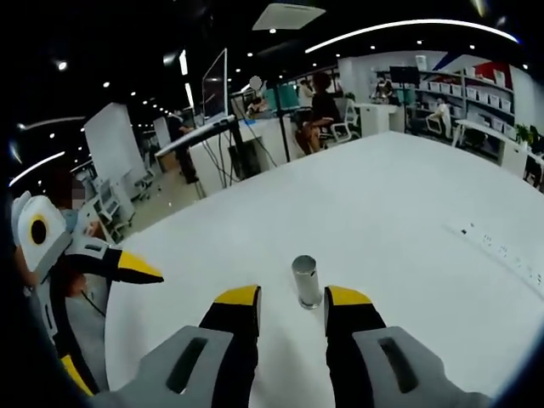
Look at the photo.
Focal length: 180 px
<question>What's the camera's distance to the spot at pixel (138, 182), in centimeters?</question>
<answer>280.4</answer>
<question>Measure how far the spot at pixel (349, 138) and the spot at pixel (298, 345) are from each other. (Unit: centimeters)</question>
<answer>227.7</answer>
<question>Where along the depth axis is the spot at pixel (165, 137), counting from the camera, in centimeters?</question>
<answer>365.2</answer>
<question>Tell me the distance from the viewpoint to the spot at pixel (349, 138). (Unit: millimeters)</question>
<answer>2020</answer>
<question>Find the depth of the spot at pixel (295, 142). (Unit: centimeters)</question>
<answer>208.3</answer>
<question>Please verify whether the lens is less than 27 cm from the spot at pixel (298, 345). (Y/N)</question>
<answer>Y</answer>
